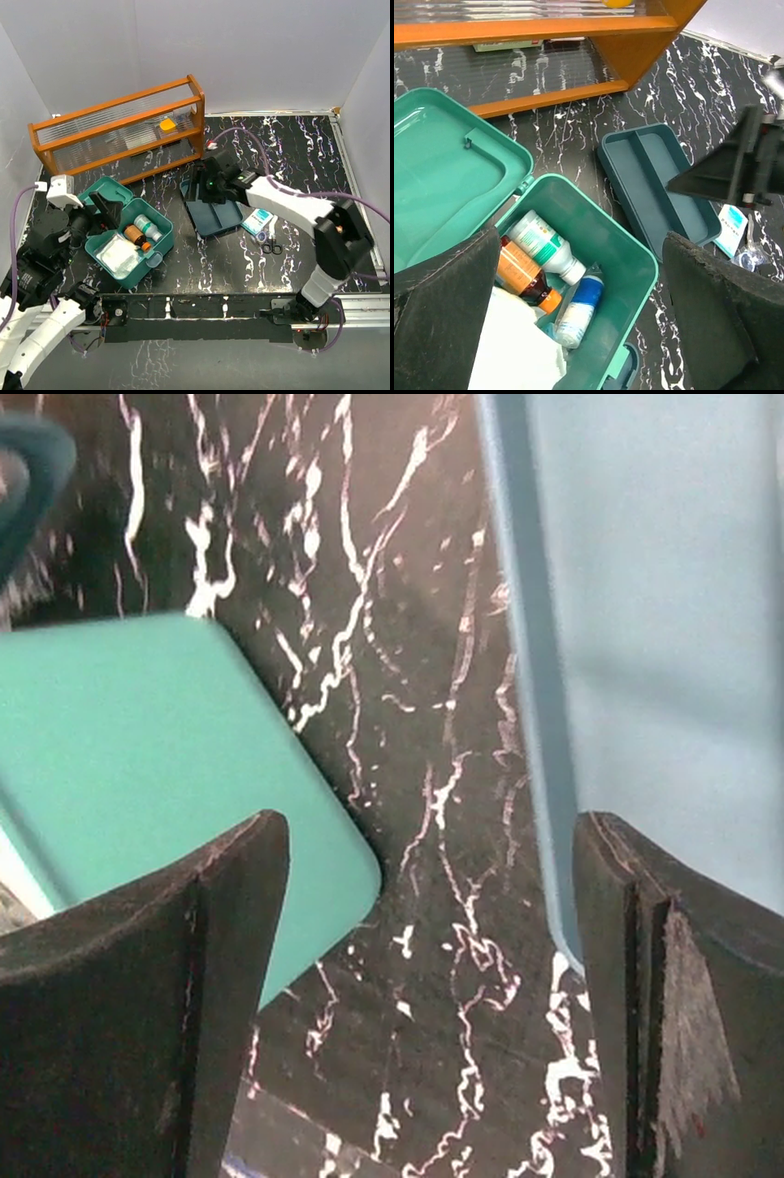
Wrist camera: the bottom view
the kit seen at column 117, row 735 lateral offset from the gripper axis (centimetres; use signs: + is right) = -10.3
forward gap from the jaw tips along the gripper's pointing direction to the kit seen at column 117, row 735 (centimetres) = 6.8
